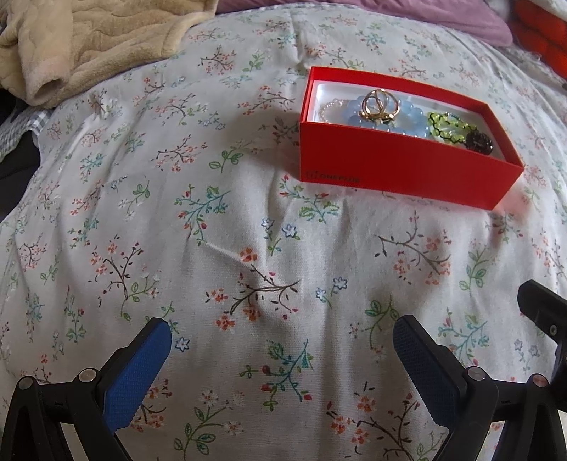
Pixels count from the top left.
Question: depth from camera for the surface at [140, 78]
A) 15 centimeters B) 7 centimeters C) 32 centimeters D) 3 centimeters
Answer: C

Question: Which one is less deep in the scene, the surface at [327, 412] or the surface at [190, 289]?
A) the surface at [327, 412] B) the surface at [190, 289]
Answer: A

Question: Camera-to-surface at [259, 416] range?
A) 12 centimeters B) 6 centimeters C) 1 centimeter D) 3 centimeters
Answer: A

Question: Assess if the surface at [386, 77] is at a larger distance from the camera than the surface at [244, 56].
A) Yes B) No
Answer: B

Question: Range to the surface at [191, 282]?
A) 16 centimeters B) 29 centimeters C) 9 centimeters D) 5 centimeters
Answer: A

